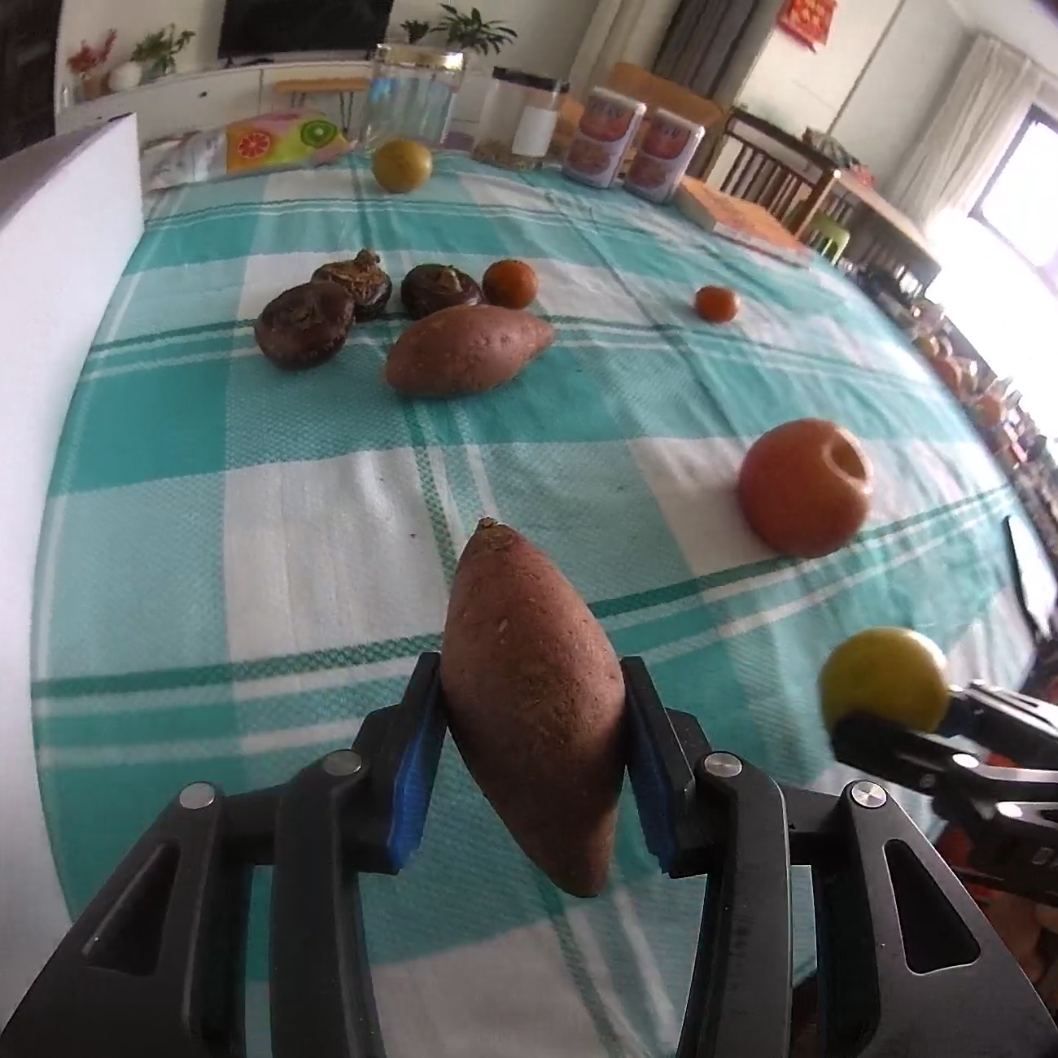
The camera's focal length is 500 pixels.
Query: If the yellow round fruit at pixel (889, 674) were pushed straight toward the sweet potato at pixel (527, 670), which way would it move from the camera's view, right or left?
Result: left
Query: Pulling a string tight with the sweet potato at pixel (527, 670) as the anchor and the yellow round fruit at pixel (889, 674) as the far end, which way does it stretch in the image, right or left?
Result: right
